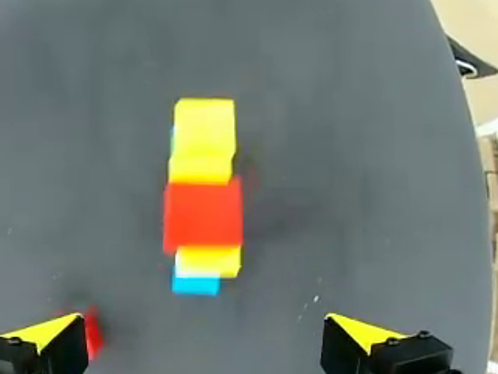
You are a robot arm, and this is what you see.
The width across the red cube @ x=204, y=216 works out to 3cm.
